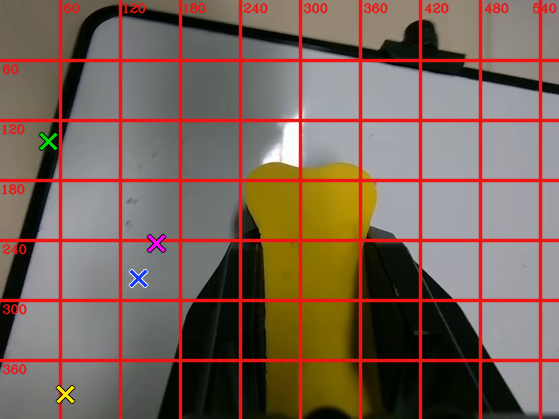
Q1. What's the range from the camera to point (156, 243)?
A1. 0.104 m.

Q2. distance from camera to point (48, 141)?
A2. 0.105 m.

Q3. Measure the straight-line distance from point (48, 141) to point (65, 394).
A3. 0.073 m.

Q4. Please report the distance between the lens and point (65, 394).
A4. 0.093 m.

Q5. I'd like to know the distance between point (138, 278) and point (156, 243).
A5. 0.011 m.

